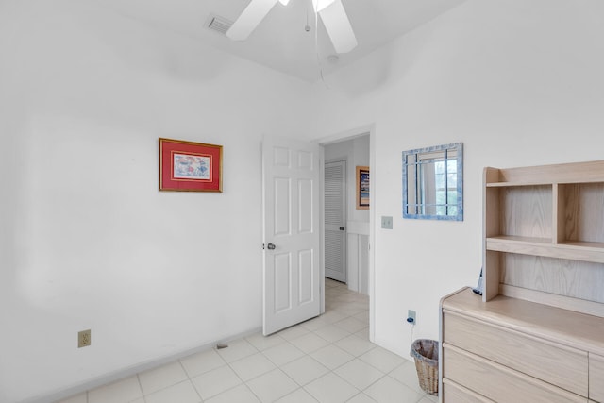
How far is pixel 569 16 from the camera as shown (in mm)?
1568

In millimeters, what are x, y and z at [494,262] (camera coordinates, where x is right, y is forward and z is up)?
(1214, 1731, -388)

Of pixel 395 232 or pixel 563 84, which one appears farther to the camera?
pixel 395 232

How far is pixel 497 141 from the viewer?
6.04 ft

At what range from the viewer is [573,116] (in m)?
1.56

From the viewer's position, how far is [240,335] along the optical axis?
276 cm

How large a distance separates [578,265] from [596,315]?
10.2 inches

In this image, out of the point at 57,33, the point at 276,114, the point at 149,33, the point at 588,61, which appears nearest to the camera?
the point at 588,61

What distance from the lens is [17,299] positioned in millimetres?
1777

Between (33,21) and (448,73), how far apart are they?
2.93 meters

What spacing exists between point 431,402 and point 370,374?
0.47m

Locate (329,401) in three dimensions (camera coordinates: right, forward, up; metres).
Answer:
(0.19, 1.87, -1.37)

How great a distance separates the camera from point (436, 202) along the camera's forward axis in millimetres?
2150

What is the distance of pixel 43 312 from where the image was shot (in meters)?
1.86

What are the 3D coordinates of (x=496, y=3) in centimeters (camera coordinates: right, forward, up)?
(131, 183, 133)

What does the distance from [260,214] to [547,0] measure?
8.75 ft

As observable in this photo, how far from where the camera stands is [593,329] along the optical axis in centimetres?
129

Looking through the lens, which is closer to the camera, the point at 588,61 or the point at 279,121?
the point at 588,61

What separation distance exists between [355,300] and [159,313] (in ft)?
8.12

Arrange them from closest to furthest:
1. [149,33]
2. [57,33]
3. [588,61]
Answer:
[588,61] → [57,33] → [149,33]

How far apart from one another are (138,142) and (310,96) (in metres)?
2.00

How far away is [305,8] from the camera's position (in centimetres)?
204

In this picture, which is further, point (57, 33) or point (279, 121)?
point (279, 121)
